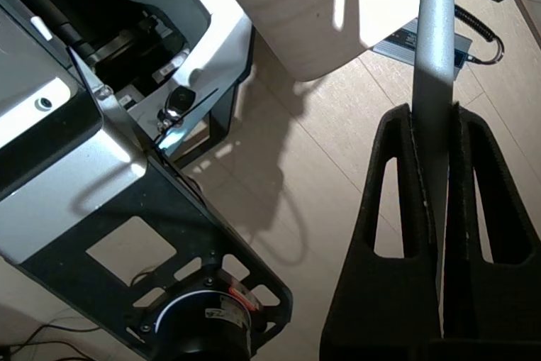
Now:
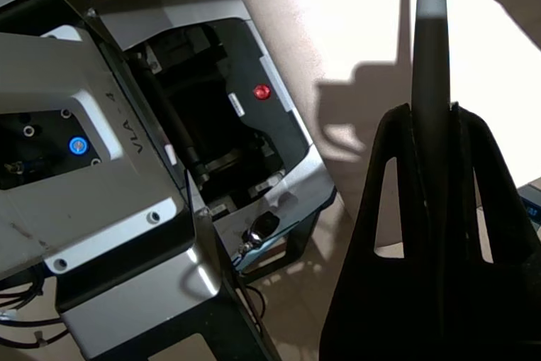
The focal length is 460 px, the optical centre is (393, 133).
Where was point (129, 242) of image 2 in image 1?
[21, 137]
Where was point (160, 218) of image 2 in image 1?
[52, 103]
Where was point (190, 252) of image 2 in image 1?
[101, 134]
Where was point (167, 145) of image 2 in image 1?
[33, 18]
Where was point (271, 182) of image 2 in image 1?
[176, 63]
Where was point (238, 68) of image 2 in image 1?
out of view
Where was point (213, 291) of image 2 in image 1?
[139, 173]
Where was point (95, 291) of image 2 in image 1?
out of view
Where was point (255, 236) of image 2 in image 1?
[172, 112]
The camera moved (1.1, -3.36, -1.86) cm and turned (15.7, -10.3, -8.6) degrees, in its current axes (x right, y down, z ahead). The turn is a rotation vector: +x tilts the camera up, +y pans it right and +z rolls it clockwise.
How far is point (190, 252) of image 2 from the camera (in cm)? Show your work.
Same point in image 1: (101, 134)
Lens distortion: small
Corrected for the turn = (101, 134) rotated by (-15.7, 10.3, 8.6) degrees = (194, 221)
Disparity in y = 221 − 252 = -31 px
Pixels from centre = 221 − 133 = 88 px
Depth = (focal length × move down − pixels from centre × move ahead) / disparity = (460 × (-3.36) − 88 × (-1.86)) / (-31) = (-1545.6 − (-163.68)) / (-31) = -1381.92 / (-31) = 44.6 cm
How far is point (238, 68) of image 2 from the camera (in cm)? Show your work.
Same point in image 1: out of view, so can't triangulate
Depth by eye ≈ 83.3 cm
